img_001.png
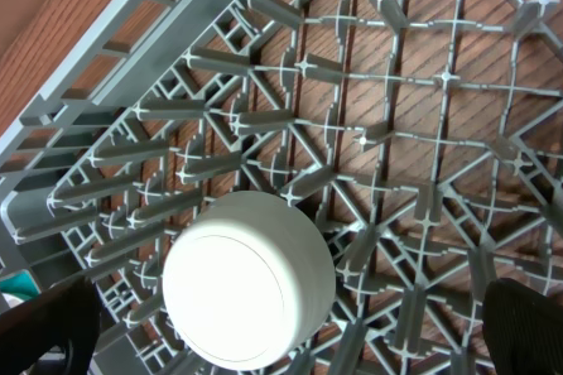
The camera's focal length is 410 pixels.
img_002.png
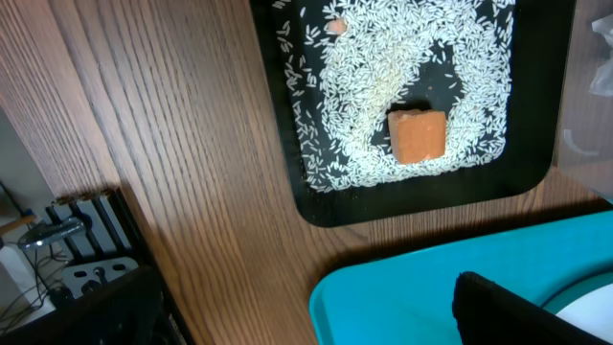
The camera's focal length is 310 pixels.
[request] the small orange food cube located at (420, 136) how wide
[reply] approximately 0.040 m
